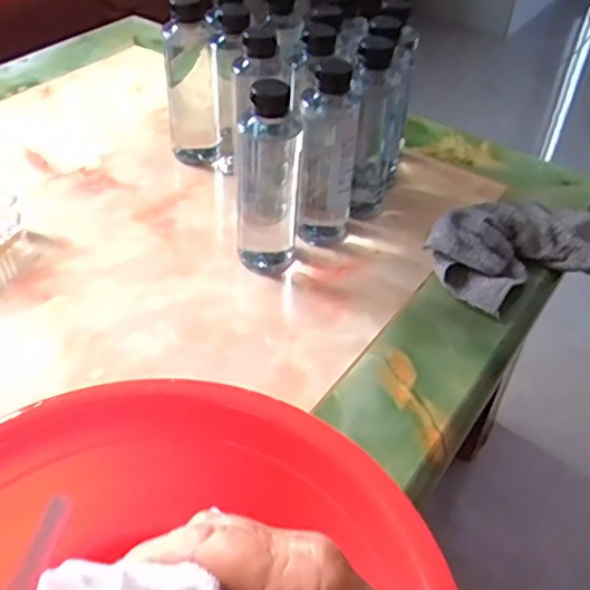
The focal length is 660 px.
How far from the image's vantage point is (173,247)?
2.131 feet

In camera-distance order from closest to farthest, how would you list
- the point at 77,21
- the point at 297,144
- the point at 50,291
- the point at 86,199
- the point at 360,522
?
1. the point at 360,522
2. the point at 297,144
3. the point at 50,291
4. the point at 86,199
5. the point at 77,21

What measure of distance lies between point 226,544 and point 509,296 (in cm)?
43.3

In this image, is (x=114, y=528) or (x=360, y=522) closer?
(x=360, y=522)

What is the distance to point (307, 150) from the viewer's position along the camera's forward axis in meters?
0.633

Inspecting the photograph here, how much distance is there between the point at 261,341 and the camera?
1.850ft

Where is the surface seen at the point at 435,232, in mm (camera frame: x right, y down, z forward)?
(134, -60, 633)

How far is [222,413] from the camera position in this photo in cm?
39.6

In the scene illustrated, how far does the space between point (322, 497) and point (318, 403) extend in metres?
0.132

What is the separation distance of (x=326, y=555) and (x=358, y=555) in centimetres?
16.2

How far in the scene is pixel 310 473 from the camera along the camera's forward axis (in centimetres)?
38.6

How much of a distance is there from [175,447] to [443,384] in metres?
0.233

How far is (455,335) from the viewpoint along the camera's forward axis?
57.6 cm

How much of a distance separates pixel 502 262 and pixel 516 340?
0.258ft

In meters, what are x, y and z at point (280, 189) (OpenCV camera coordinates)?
(-0.012, -0.091, 0.572)

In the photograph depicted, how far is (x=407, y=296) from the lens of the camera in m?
0.614

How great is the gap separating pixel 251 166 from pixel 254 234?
0.208 ft

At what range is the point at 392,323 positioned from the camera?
571 millimetres

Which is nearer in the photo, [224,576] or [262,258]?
[224,576]

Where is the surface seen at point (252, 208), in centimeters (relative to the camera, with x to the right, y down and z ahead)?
(-3.8, -7.8, 59.5)

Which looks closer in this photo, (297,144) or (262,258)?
(297,144)

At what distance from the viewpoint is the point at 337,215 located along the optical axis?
672mm

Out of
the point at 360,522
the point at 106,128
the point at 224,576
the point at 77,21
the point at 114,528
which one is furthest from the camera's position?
the point at 77,21
